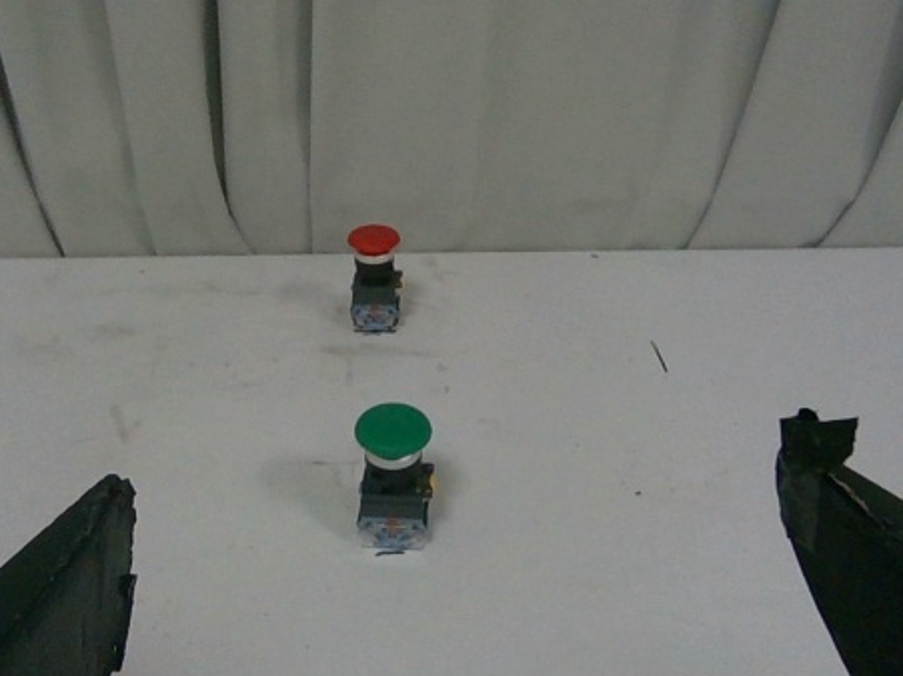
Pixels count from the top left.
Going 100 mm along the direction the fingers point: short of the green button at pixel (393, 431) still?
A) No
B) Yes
B) Yes
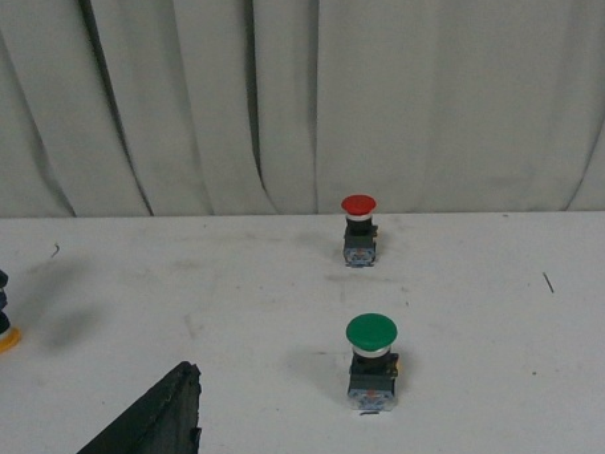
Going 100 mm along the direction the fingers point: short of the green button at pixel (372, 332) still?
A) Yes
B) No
A) Yes
